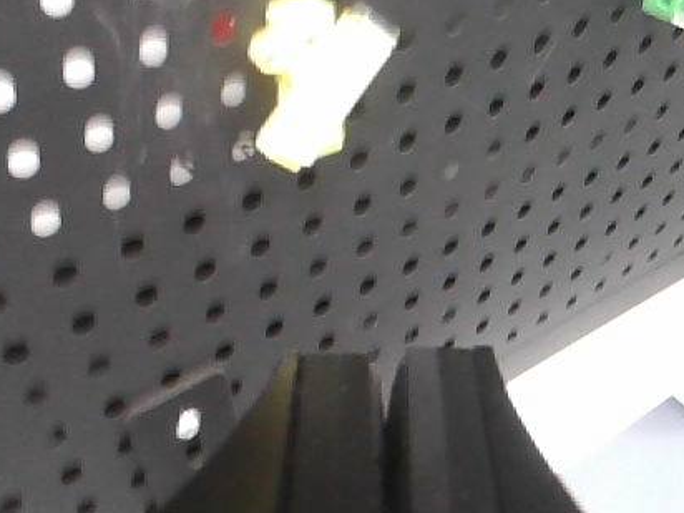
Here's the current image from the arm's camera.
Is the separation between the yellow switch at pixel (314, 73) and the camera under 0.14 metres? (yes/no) no
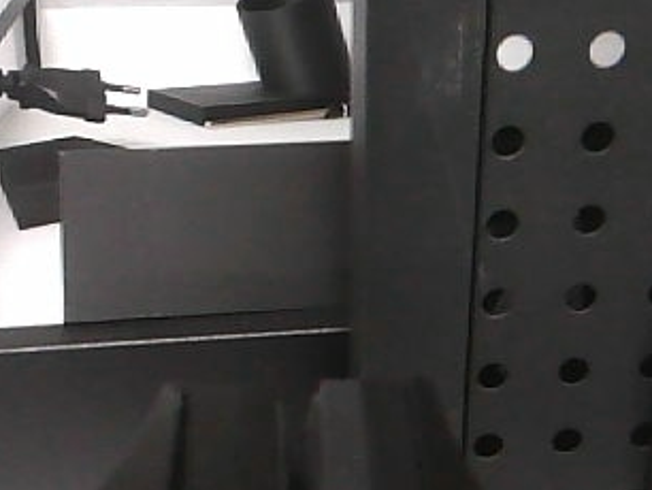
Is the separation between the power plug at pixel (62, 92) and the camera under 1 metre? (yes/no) yes
